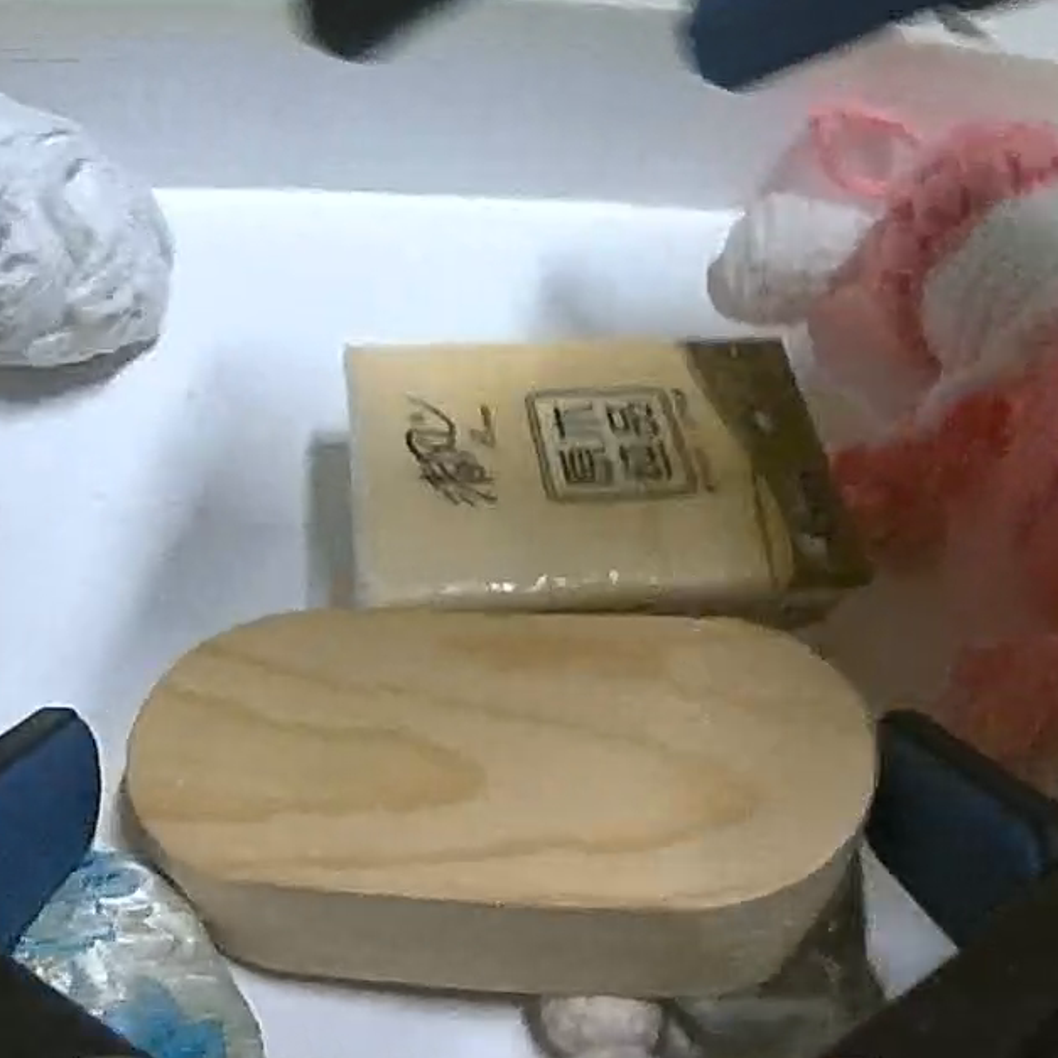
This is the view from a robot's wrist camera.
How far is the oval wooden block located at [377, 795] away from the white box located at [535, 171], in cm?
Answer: roughly 16.3 centimetres
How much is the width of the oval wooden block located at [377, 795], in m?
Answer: roughly 0.043 metres
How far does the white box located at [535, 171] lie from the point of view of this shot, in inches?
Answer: roughly 10.3 inches
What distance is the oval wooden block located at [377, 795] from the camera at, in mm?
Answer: roughly 129 millimetres
